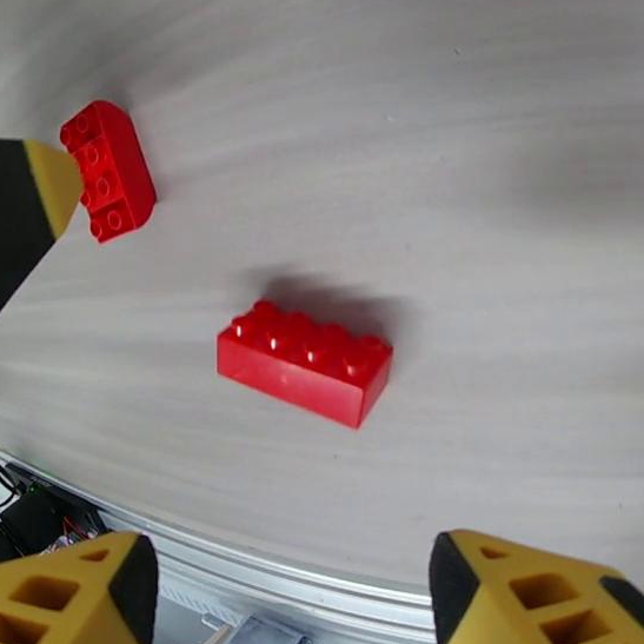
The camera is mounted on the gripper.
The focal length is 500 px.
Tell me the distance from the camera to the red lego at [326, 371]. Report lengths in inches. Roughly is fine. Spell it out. Seven inches
